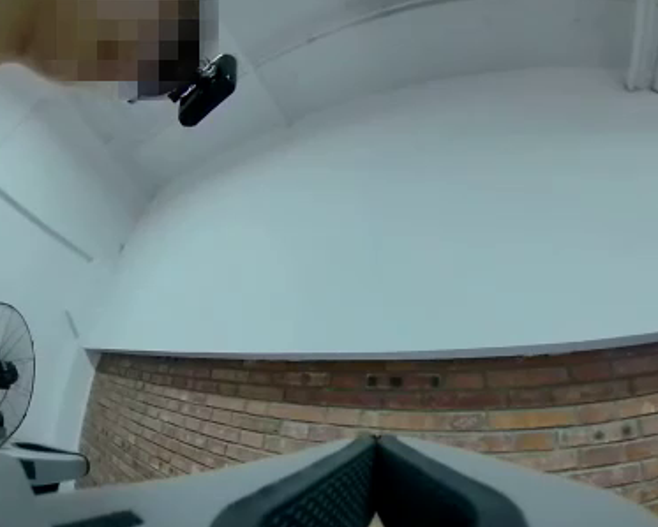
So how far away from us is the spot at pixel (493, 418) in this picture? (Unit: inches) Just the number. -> 21.0
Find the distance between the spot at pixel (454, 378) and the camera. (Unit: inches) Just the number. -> 25.4
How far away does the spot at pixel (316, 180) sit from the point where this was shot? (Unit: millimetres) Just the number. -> 1270
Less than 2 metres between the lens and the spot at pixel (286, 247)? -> Yes.
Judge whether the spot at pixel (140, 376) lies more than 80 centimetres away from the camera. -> Yes.
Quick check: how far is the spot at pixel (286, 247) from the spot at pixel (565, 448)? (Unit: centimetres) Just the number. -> 113.3
